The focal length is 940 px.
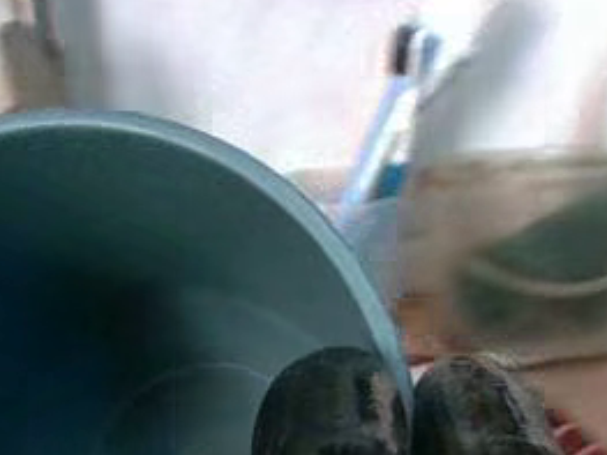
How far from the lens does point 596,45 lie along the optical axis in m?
0.535

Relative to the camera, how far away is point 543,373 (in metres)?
0.448

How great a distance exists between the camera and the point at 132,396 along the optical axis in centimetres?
17.4

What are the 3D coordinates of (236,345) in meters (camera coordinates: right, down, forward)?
(-0.012, 0.022, 0.171)

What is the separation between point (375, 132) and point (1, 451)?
1.015 feet

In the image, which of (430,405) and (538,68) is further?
(538,68)

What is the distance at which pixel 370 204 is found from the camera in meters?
0.449

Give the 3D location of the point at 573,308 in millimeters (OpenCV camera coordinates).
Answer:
(128, 39, 438)

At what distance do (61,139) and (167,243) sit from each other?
0.131ft

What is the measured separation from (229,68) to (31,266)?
1.126 feet

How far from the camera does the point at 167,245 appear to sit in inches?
5.78

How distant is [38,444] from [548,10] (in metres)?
0.430

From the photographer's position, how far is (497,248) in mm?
430

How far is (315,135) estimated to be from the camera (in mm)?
500

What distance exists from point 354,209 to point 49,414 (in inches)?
11.59

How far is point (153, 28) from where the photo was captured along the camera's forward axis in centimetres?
46.0

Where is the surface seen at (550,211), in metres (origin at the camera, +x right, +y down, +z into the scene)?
(0.113, -0.007, 0.428)

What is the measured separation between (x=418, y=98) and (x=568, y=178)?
0.272ft

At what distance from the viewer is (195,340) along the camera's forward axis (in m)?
0.172
